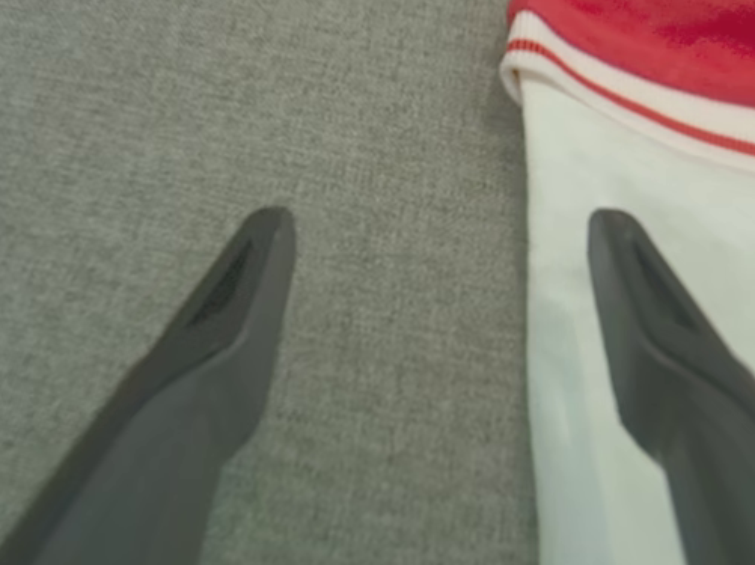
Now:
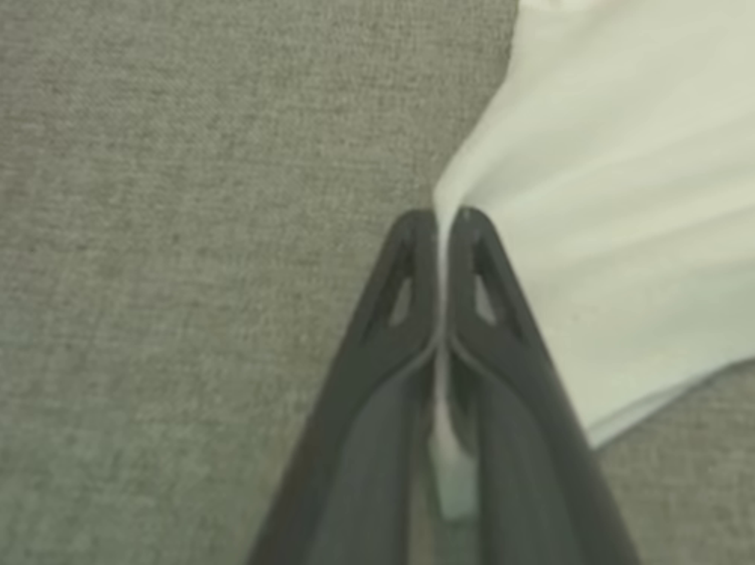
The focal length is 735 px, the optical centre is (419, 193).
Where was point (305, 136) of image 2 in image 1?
out of view
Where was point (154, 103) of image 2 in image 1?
out of view
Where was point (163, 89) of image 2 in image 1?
out of view
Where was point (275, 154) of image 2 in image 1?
out of view
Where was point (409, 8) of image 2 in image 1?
out of view
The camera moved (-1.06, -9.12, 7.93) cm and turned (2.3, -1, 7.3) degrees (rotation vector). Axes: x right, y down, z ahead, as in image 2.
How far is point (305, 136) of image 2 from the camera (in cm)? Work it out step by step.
Match in image 1: out of view, so can't triangulate
Depth by eye ~ 12.6 cm
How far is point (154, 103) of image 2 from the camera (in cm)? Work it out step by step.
Match in image 1: out of view, so can't triangulate
Depth by eye ~ 12.9 cm
